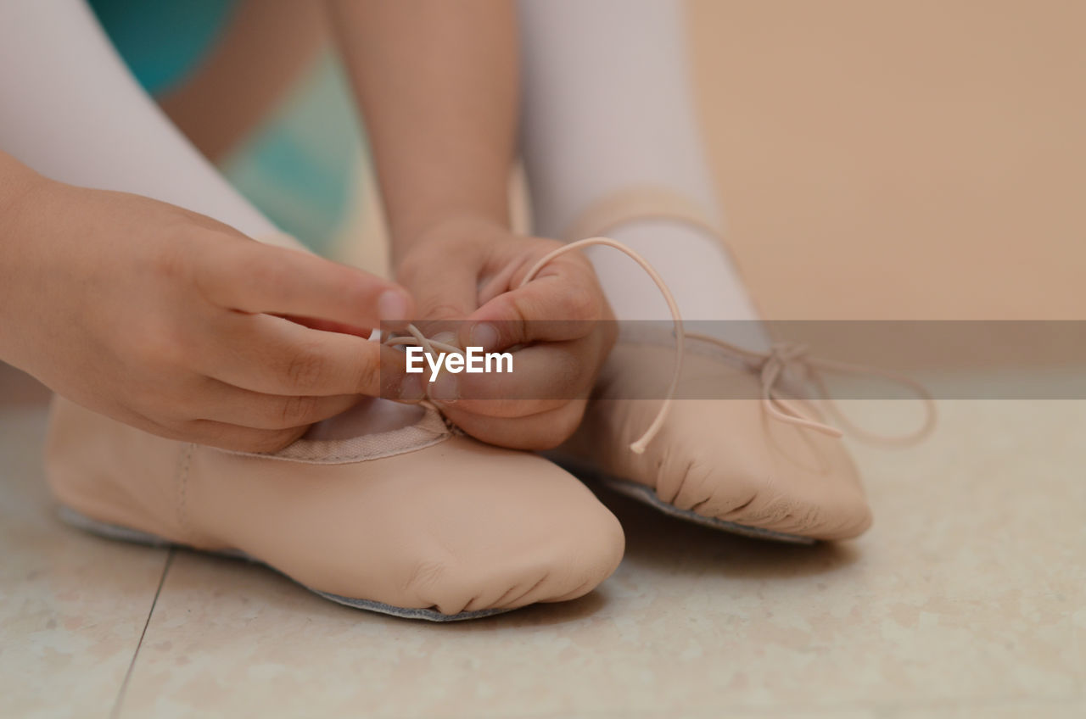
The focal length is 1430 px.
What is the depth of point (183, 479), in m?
0.433
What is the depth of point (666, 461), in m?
0.421
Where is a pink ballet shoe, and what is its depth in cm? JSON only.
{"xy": [351, 510], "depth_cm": 40.3}
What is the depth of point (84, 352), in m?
0.375
